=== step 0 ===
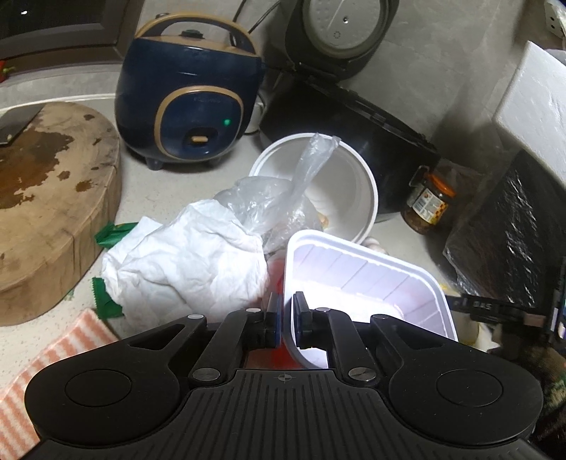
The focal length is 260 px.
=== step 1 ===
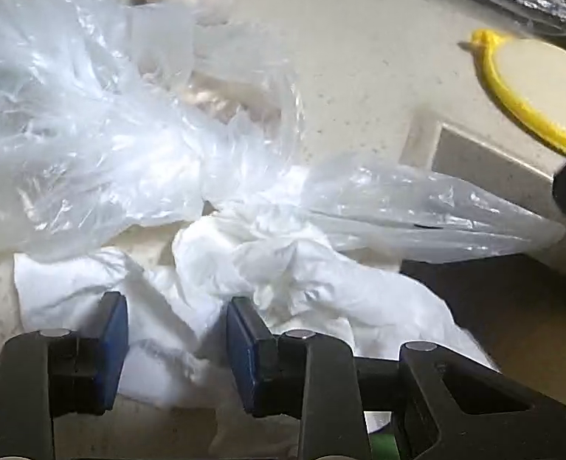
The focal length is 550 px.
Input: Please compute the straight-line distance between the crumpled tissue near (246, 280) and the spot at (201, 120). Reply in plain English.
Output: 57 mm
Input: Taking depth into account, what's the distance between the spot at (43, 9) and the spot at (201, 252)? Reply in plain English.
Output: ~93 mm
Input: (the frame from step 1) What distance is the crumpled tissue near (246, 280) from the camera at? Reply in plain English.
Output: It's about 160 mm away.
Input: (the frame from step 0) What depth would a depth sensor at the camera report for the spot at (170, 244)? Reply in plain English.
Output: About 185 mm from the camera.
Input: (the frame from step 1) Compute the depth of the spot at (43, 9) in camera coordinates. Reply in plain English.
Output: Roughly 153 mm from the viewpoint.
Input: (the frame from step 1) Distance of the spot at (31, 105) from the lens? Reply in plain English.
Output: About 152 mm from the camera.
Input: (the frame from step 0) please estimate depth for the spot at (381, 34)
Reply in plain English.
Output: It's about 468 mm away.
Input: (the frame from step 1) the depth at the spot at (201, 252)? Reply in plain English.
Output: That's 162 mm.
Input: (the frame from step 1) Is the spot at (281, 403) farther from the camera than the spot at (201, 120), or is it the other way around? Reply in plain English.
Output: The spot at (201, 120), it's more distant.
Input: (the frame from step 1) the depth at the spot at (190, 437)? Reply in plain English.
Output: 143 mm from the camera.
